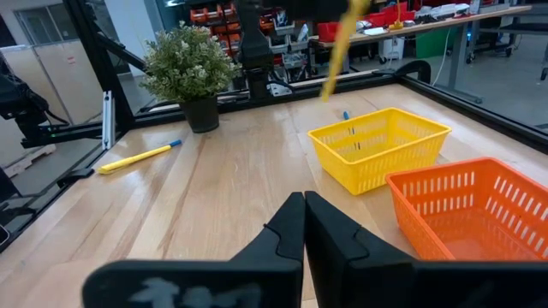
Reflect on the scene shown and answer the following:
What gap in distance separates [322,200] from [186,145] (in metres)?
0.526

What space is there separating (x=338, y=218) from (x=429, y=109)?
0.567 m

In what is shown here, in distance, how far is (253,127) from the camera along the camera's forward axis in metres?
0.607

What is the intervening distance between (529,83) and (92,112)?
16.857 feet

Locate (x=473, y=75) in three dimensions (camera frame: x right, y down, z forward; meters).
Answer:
(2.384, -0.954, 3.277)

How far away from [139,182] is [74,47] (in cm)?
400.0

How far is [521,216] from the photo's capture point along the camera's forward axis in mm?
243

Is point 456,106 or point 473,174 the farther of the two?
point 456,106

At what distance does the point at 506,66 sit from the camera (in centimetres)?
340.5

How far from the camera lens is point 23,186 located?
2541mm

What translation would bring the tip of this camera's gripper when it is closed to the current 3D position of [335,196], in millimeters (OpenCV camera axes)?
(65, 34, 242)

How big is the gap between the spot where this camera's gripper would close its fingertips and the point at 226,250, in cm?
21.6

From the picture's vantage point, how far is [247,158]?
0.480 meters

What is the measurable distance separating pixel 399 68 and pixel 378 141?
378 millimetres

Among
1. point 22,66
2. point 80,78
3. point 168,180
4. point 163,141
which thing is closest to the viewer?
point 168,180

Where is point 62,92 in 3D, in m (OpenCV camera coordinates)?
(-2.643, -0.774, 3.390)

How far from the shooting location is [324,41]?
2263 millimetres

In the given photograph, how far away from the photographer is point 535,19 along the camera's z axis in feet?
10.537

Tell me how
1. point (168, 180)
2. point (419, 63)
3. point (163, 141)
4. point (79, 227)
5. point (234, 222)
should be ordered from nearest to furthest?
1. point (234, 222)
2. point (79, 227)
3. point (168, 180)
4. point (163, 141)
5. point (419, 63)

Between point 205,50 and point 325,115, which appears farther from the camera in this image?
point 325,115

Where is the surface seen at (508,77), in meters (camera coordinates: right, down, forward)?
(2.624, -0.876, 3.074)

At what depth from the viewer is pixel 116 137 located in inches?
27.09

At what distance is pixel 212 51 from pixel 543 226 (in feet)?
1.748

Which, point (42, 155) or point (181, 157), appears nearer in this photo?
point (181, 157)

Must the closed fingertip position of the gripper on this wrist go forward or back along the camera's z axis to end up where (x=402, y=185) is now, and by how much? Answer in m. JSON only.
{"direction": "forward", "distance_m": 0.167}

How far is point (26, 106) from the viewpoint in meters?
0.656

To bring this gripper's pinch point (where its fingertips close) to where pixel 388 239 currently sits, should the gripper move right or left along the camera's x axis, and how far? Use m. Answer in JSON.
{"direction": "right", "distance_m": 0.103}
